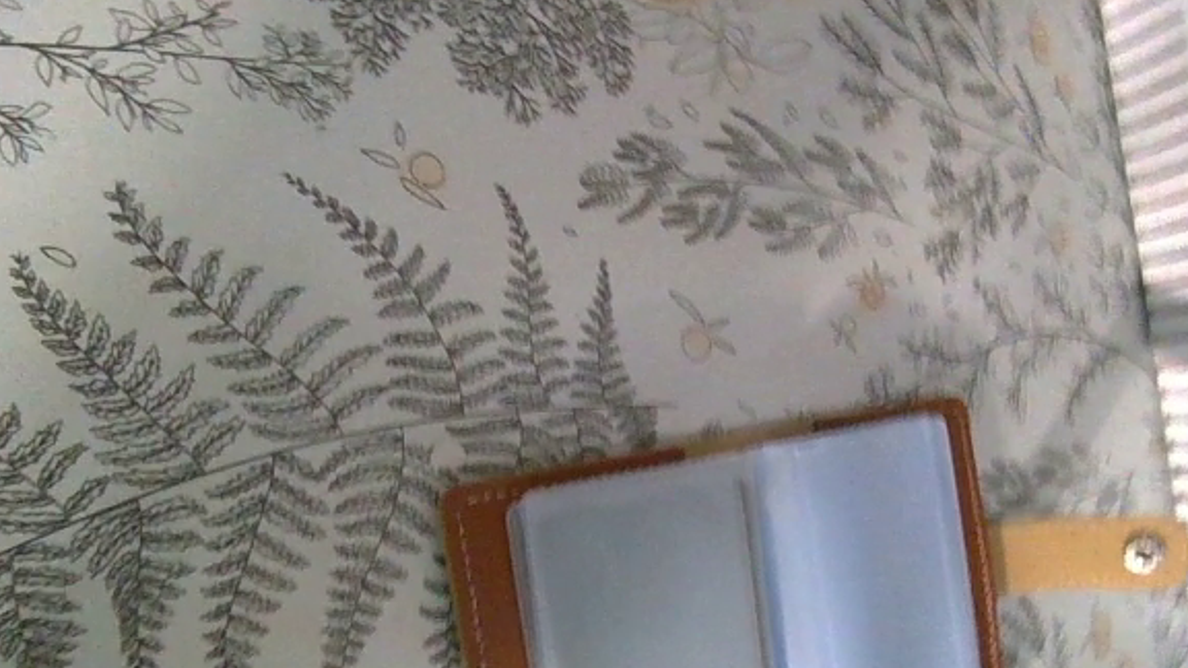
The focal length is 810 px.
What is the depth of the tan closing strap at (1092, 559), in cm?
23.1
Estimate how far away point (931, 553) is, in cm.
21.5
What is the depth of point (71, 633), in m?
0.129
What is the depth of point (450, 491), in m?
0.158
